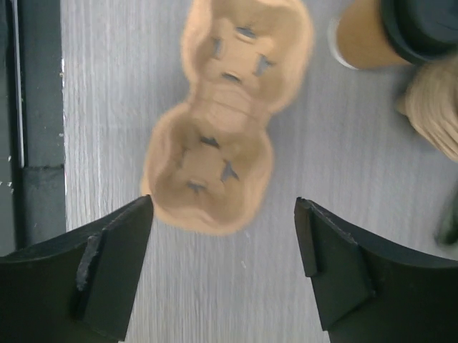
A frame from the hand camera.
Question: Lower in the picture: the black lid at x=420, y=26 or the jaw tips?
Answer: the jaw tips

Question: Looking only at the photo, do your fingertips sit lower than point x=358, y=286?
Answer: no

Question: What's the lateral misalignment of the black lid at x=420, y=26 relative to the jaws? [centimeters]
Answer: 13.2 cm to the right

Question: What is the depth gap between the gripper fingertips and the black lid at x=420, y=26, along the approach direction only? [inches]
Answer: 4.5 in

